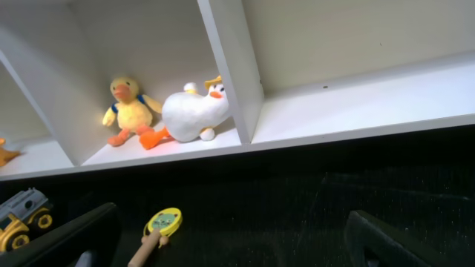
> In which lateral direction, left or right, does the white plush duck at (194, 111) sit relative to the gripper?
left
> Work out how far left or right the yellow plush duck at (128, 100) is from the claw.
left: 212 mm
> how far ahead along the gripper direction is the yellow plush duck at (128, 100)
359 mm
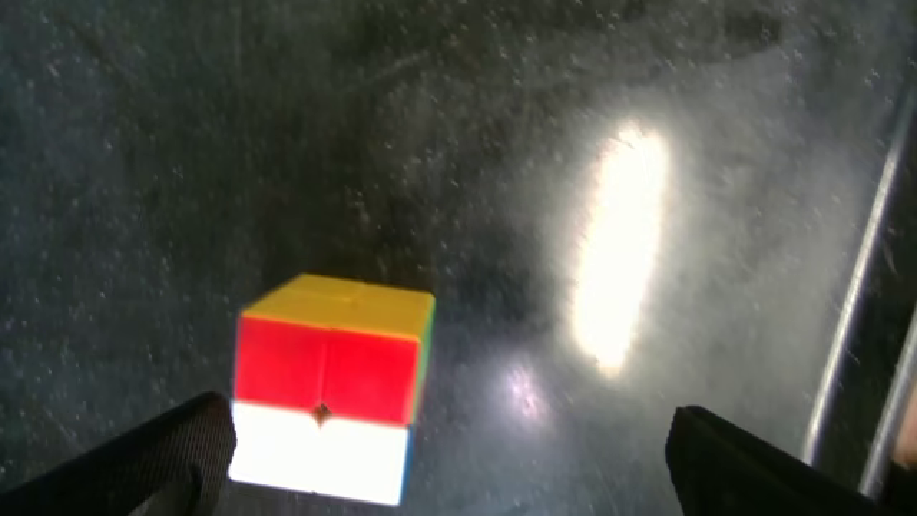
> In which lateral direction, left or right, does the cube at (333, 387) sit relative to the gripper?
left
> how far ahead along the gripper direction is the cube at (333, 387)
25 mm
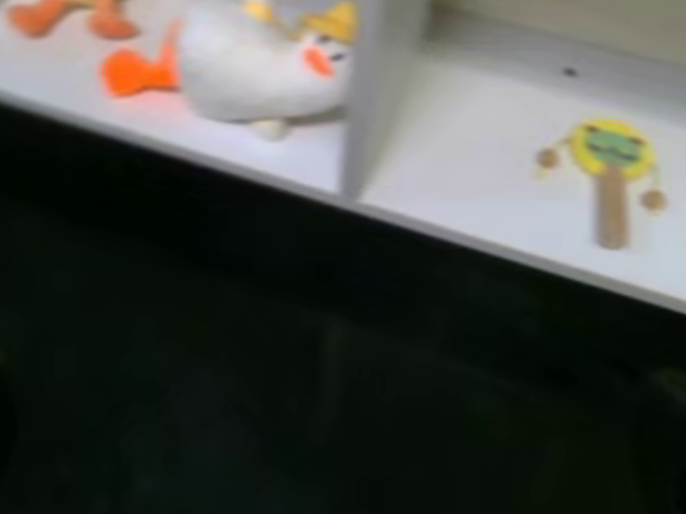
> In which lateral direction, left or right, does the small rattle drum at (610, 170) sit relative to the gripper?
right
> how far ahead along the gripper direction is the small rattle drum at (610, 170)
303 mm
